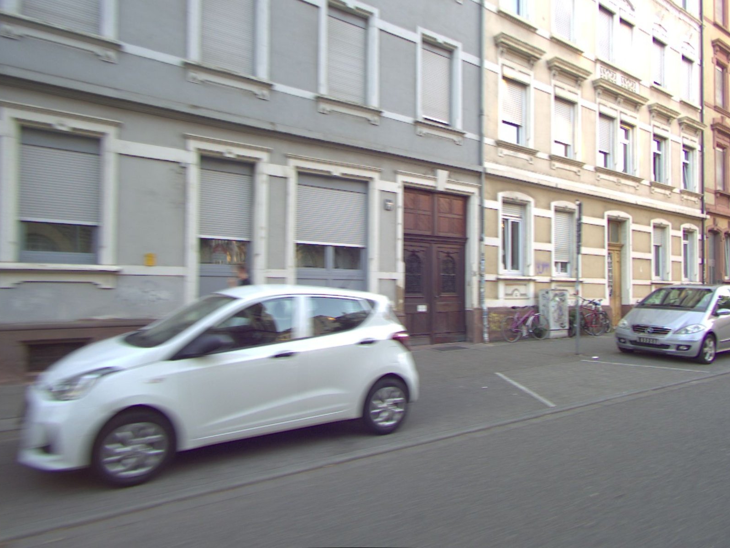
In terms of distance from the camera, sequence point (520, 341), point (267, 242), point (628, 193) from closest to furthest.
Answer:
point (267, 242) → point (520, 341) → point (628, 193)

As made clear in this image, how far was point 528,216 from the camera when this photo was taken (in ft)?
43.1

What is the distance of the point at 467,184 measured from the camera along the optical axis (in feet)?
38.6

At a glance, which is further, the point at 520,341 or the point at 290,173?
the point at 520,341

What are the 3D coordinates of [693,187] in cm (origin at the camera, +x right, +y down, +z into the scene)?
(1382, -348, 1905)

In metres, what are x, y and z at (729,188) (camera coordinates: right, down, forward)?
(17.14, -3.85, 21.25)

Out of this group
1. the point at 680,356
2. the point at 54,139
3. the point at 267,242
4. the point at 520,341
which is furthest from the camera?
the point at 520,341

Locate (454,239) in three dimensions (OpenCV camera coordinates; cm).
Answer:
(235, -88, 1185)

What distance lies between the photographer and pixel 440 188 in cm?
1131

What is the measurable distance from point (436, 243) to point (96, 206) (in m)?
7.52

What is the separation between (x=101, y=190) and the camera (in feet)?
23.9

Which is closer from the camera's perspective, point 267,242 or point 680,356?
point 267,242

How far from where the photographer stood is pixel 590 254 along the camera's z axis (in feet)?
48.9

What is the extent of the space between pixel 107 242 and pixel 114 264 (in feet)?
1.18

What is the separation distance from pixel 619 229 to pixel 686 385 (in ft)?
34.7

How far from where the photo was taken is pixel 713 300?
10.0 m

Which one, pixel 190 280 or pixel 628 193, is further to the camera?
pixel 628 193

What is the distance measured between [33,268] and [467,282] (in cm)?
924

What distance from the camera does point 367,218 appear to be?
33.1 ft

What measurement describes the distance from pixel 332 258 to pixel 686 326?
752 centimetres

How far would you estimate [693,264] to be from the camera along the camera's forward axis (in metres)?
19.0

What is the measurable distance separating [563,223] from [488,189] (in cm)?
374

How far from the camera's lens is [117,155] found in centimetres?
742
